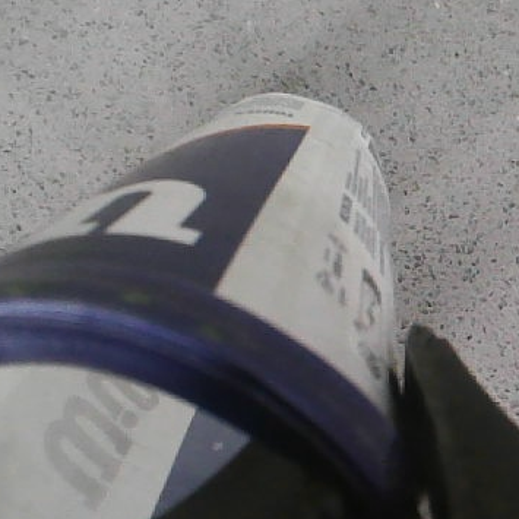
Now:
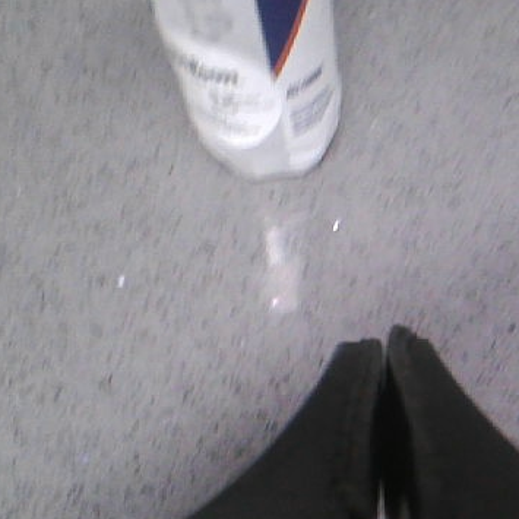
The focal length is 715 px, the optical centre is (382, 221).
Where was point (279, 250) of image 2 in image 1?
hidden
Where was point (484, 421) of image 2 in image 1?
on the gripper
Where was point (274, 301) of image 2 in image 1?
hidden
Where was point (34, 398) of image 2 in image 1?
out of view
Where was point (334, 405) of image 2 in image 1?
on the gripper
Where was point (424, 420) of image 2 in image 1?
on the gripper
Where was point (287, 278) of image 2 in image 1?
hidden
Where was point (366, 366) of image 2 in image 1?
on the gripper
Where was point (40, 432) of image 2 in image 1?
out of view
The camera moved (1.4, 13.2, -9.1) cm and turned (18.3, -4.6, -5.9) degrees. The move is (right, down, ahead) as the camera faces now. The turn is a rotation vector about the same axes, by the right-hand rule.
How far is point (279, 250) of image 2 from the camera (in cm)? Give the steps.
Same point in image 1: hidden, so can't triangulate
Depth ≈ 34.4 cm
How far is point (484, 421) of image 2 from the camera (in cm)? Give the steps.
Same point in image 1: it moves with the camera, so can't triangulate
Depth ≈ 8.9 cm
